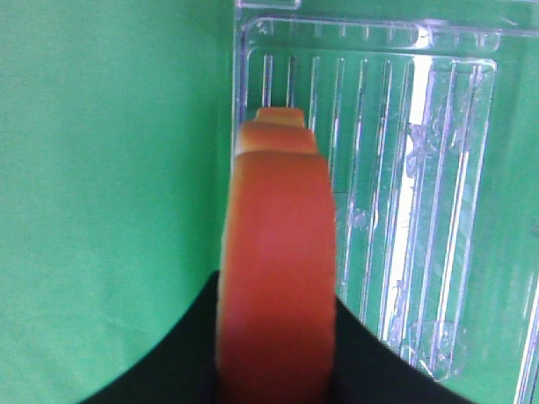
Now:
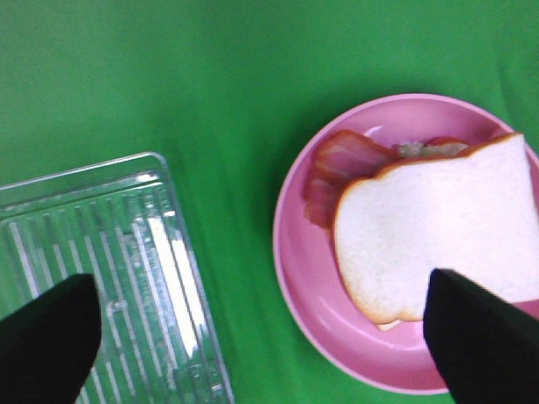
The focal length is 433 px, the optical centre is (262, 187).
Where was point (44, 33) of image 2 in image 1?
out of view
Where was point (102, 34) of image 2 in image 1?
out of view
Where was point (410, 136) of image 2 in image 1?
out of view
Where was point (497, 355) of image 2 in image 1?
on the gripper
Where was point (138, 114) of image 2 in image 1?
out of view
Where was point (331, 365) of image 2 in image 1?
out of view
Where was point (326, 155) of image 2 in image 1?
out of view
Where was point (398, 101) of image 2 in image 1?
out of view
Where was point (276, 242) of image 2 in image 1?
out of view
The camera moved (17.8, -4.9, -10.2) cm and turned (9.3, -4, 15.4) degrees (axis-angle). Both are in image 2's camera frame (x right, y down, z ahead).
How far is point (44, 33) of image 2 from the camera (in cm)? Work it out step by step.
In image 1: out of view, so can't triangulate
Depth ~ 29.6 cm
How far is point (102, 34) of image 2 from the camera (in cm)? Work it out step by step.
In image 1: out of view, so can't triangulate
Depth ~ 30.0 cm
